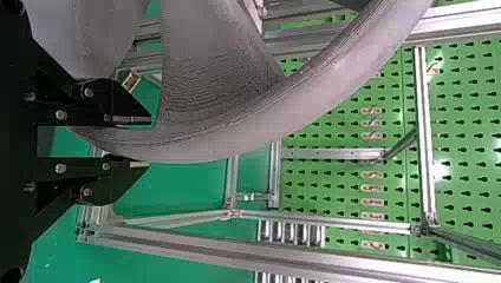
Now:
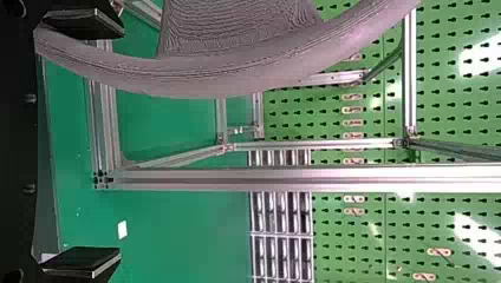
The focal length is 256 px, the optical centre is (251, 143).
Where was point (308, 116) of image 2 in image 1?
[326, 189]
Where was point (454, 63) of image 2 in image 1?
[483, 150]
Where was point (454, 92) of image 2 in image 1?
[486, 181]
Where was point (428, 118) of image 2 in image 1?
[458, 206]
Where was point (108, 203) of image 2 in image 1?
[85, 257]
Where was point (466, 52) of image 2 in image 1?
[495, 141]
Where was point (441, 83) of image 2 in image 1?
[470, 169]
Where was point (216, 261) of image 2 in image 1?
out of view
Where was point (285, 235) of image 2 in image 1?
out of view
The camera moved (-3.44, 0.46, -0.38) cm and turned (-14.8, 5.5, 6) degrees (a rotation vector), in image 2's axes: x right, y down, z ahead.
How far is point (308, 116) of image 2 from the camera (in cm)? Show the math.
In image 1: (326, 189)
Lens distortion: small
Without the rotation = (326, 189) rotated by (14.8, -5.5, -6) degrees = (300, 116)
Shift in x = 300 − 308 = -8 px, too small to triangulate
Depth by eye ≈ 102.0 cm
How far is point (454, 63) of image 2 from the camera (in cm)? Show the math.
In image 1: (483, 150)
Lens distortion: small
Without the rotation = (483, 150) rotated by (14.8, -5.5, -6) degrees = (445, 62)
Shift in x = 445 − 454 = -9 px, too small to triangulate
Depth by eye ≈ 90.0 cm
